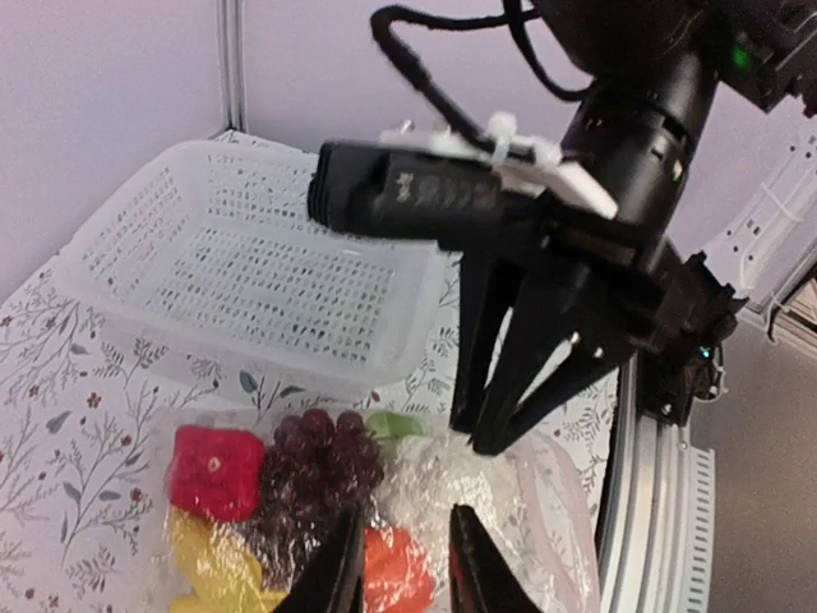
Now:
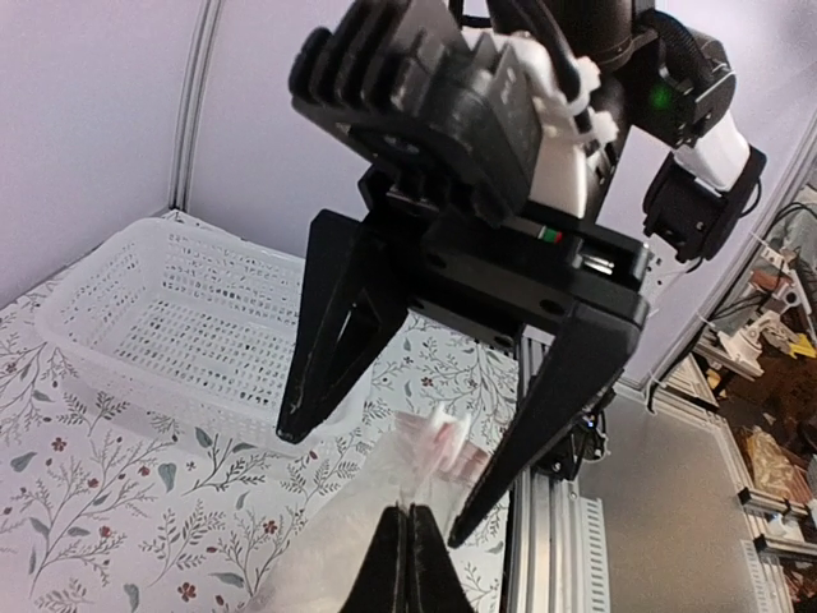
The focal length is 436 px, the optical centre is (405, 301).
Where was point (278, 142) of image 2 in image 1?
[330, 41]
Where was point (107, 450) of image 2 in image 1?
[143, 402]
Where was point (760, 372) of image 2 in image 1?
out of view
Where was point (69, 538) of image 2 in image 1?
[100, 503]
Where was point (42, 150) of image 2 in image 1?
[61, 94]
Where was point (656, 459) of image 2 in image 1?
[776, 399]
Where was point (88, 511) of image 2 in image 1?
[120, 472]
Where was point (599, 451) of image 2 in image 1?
[714, 388]
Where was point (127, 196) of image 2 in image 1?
[171, 124]
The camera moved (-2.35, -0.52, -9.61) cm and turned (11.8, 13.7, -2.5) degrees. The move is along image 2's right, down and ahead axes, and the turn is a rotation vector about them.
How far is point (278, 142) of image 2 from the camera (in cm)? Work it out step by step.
Match in image 1: (330, 41)
Lens distortion: too large to triangulate
Depth ≈ 70.9 cm
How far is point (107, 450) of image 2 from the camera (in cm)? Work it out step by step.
Match in image 1: (143, 402)
Lens distortion: too large to triangulate
Depth ≈ 35.4 cm
